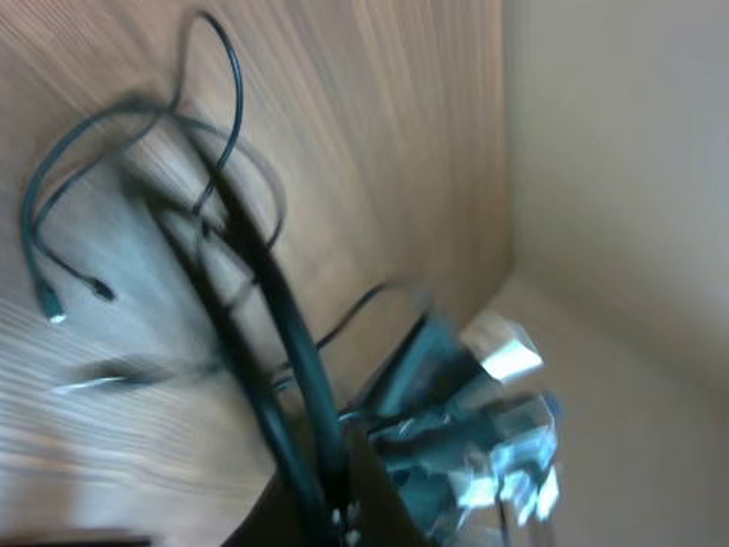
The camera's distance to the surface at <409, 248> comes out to 67 centimeters.
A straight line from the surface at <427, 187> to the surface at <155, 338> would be 36 centimeters long.
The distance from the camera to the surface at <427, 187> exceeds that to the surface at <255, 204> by 19 centimeters.
